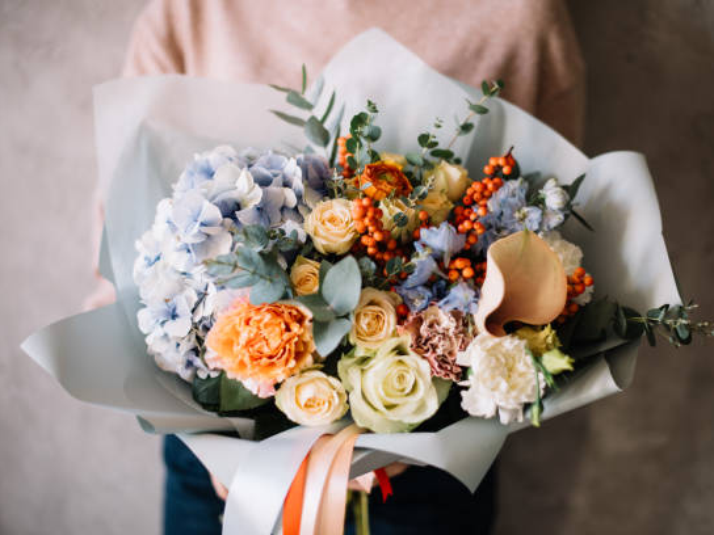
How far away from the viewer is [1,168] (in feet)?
3.66

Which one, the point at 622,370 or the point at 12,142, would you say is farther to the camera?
the point at 12,142

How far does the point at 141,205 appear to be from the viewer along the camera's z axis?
0.61 metres

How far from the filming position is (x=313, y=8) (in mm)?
857

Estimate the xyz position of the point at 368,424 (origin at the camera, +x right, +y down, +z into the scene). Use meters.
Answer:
(0.01, 0.15, 0.49)

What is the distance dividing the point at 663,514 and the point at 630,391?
316 millimetres

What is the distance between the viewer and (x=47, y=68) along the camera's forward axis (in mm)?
1081

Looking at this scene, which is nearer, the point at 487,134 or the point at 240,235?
the point at 240,235

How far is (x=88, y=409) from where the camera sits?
1239mm

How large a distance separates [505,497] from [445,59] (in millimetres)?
987

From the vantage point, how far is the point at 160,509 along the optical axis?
4.21ft

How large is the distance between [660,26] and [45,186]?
130 centimetres

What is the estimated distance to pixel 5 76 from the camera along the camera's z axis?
108cm

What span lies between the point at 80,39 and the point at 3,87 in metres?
0.19

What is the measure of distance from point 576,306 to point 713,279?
0.77 m

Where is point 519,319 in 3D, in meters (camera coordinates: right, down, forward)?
(0.15, 0.05, 0.47)

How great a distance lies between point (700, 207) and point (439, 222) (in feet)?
2.64

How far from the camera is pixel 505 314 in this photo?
1.57 ft

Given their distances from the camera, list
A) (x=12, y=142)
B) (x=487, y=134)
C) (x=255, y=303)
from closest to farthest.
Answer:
(x=255, y=303) < (x=487, y=134) < (x=12, y=142)

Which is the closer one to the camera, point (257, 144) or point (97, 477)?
point (257, 144)

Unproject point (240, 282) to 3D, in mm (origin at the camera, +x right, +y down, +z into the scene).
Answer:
(-103, 13, 458)

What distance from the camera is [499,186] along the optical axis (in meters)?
0.51

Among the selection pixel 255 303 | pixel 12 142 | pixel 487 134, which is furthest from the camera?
pixel 12 142
